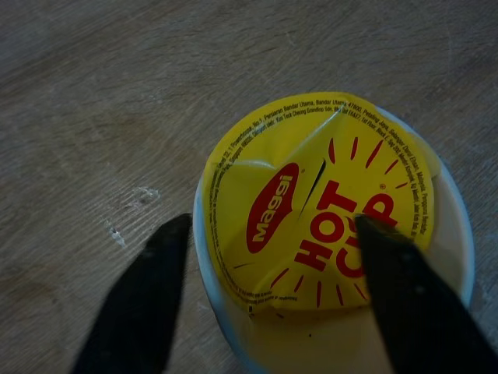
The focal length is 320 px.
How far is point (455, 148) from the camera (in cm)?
18.9
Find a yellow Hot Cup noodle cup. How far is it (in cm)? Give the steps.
Location: (313, 160)
Edges: (203, 207), (433, 195)
Span in the image = √((433 − 203)² + (207 − 195)²) = 230 px
Actual span ≈ 8.3 cm
Distance from the camera = focal length × actual span ÷ span in the image = 320 × 8.3 ÷ 230 = 11.5 cm
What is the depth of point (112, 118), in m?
0.188
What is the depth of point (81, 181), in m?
0.175
